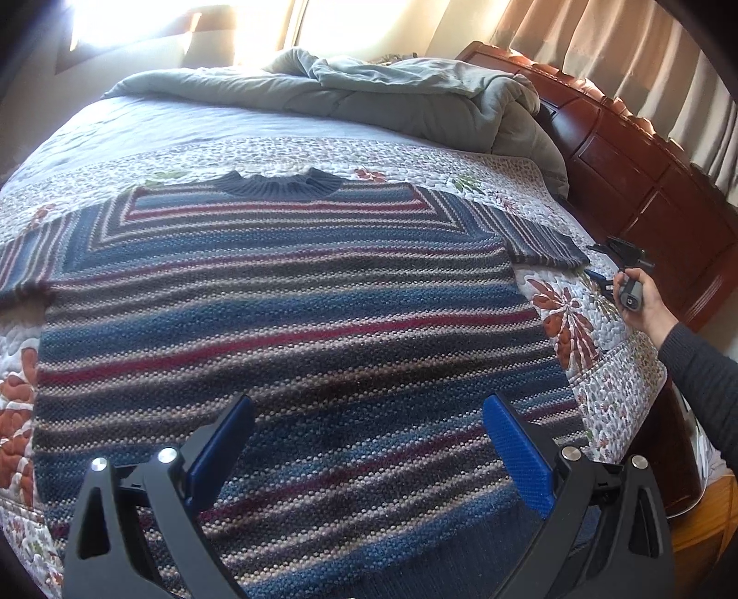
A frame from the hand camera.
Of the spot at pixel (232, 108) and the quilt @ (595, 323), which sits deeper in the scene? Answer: The spot at pixel (232, 108).
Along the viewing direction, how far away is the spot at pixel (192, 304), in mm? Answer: Roughly 189 millimetres.
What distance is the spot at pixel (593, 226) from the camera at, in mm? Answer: Roughly 748 millimetres.
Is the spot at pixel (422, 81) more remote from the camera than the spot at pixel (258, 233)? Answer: Yes.
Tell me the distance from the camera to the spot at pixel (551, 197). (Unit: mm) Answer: Roughly 723 millimetres.
